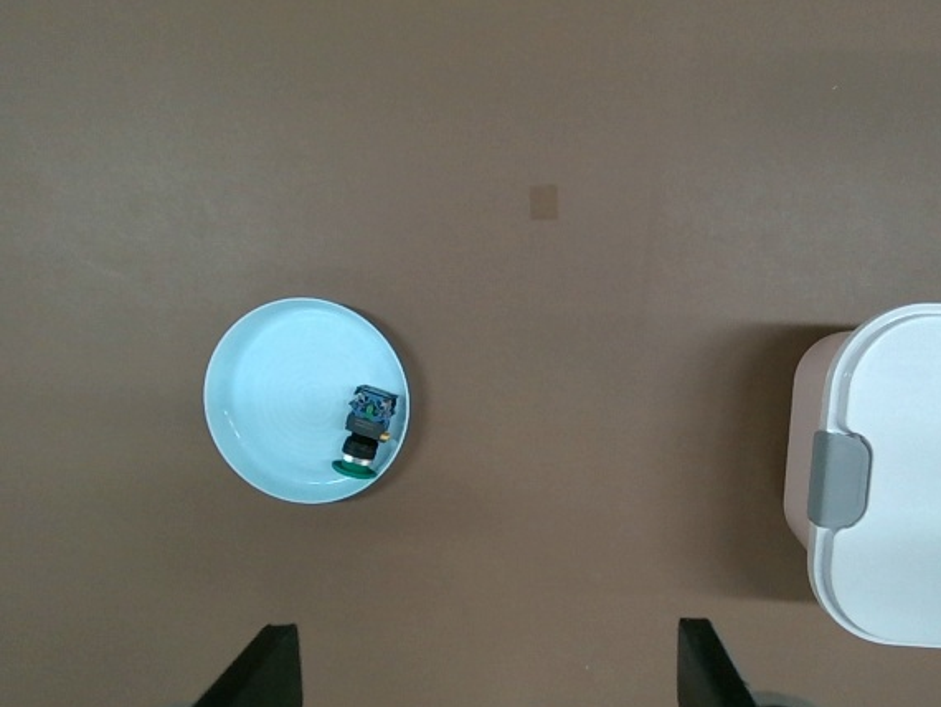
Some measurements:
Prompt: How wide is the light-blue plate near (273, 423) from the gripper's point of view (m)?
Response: 0.184 metres

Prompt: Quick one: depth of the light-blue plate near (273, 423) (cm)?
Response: 58.9 centimetres

